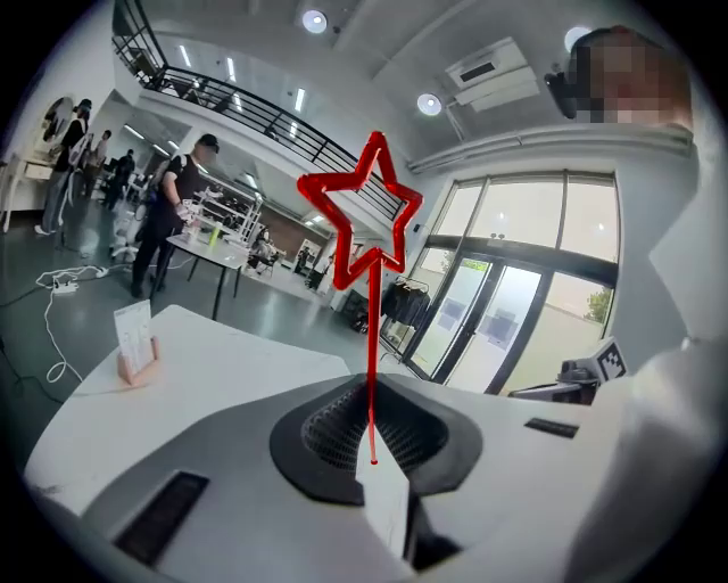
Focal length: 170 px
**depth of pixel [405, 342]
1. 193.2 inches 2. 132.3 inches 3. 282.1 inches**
2

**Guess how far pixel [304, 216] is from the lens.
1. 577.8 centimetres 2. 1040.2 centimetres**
1

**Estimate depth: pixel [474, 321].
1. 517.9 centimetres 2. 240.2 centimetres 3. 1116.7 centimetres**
2

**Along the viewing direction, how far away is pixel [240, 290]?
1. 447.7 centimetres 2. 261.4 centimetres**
2

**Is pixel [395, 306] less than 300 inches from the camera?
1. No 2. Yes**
2

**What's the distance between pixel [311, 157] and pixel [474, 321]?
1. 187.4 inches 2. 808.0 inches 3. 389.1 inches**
1

